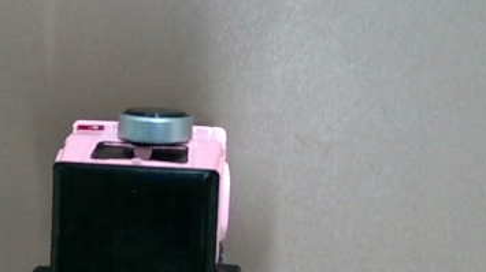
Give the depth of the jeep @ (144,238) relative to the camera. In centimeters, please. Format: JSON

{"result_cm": 12.6}

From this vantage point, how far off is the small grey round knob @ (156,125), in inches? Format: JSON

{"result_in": 5.4}

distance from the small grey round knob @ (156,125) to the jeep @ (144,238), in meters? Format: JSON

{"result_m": 0.029}

